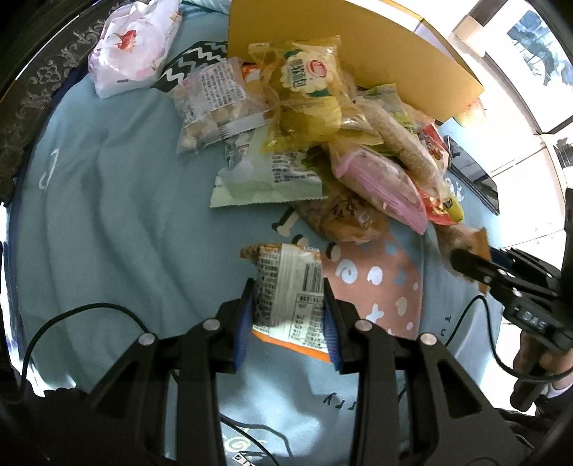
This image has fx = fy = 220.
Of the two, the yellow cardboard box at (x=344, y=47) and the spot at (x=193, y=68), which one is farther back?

My answer is the spot at (x=193, y=68).

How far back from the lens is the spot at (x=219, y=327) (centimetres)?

Approximately 7.3 cm.

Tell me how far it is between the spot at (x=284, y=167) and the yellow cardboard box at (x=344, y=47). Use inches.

About 6.2 in apart.

